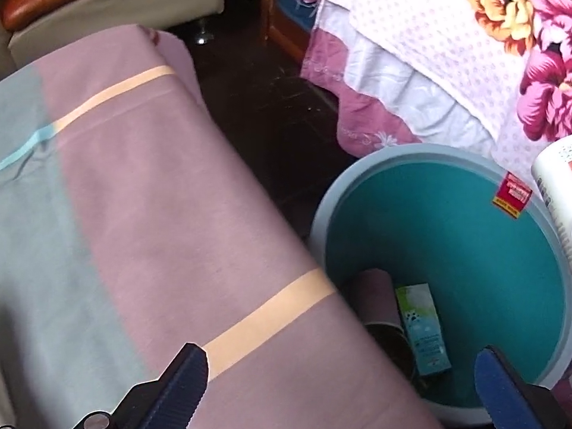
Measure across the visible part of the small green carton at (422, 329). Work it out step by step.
Actual size ≈ 12.4 cm
Edges: (411, 285), (435, 375)
Size in the image = √((435 − 411)² + (375 − 285)²) = 93 px
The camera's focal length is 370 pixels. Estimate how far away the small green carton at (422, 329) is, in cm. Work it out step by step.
Distance = focal length × actual size / size in the image = 370 × 12.4 / 93 = 49.3 cm
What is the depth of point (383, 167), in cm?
30.7
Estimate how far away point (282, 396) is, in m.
0.15
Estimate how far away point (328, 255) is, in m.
0.26
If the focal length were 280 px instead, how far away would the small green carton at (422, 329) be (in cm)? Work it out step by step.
Distance = focal length × actual size / size in the image = 280 × 12.4 / 93 = 37.3 cm
